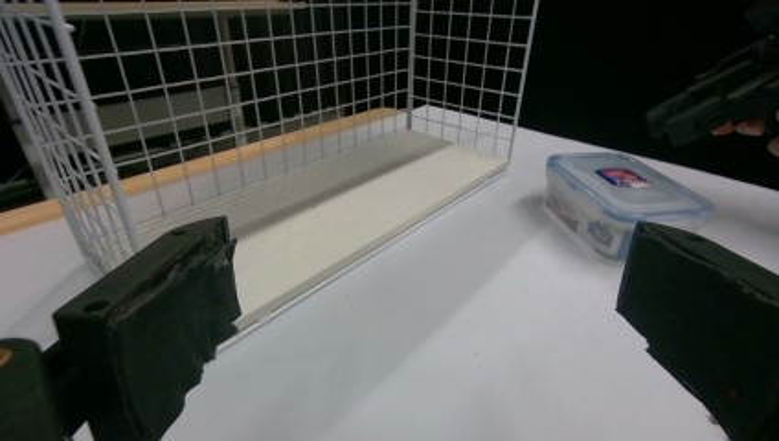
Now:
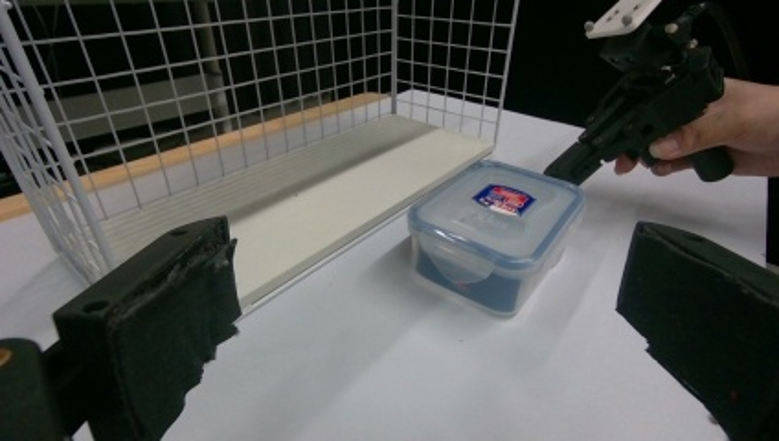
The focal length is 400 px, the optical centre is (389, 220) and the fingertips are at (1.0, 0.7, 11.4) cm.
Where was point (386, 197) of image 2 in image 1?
[401, 211]
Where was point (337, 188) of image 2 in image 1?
[353, 201]
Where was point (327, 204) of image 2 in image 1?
[345, 217]
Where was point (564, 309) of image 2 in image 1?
[580, 322]
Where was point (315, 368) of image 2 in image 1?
[330, 376]
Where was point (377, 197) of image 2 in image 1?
[393, 211]
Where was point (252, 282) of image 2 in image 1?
[271, 291]
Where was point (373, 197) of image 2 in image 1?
[390, 211]
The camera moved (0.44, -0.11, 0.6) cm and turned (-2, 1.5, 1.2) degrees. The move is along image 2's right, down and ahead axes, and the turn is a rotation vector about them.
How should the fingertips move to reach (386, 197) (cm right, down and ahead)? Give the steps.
Same point in image 1: (401, 211)
Lens distortion: small
Without the rotation = (401, 211) rotated by (2, -1.5, -1.2) degrees = (390, 197)
Shift in x = 390 - 386 = 4 px, too small to triangulate
Depth by eye ≈ 35.6 cm
Right of the camera = (x - centre x) · depth / focal length = (386 - 389) · 35.6 / 400 = -0.3 cm
Down from the camera = (y - centre y) · depth / focal length = (197 - 220) · 35.6 / 400 = -2.0 cm
Offset = (right, down, depth) - fingertips = (-0.3, -2.0, 35.6) - (1.0, 0.7, 11.4) = (-1.3, -2.7, 24.2) cm
Between the fingers? no
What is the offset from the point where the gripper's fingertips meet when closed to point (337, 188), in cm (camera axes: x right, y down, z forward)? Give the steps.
Same point in image 1: (353, 201)
Lens distortion: small
Without the rotation = (353, 201) rotated by (2, -1.5, -1.2) degrees = (342, 188)
Shift in x = 342 - 337 = 5 px, too small to triangulate
Depth by eye ≈ 36.8 cm
Right of the camera = (x - centre x) · depth / focal length = (337 - 389) · 36.8 / 400 = -4.8 cm
Down from the camera = (y - centre y) · depth / focal length = (188 - 220) · 36.8 / 400 = -2.9 cm
Offset = (right, down, depth) - fingertips = (-4.8, -2.9, 36.8) - (1.0, 0.7, 11.4) = (-5.8, -3.6, 25.4) cm
Between the fingers? no
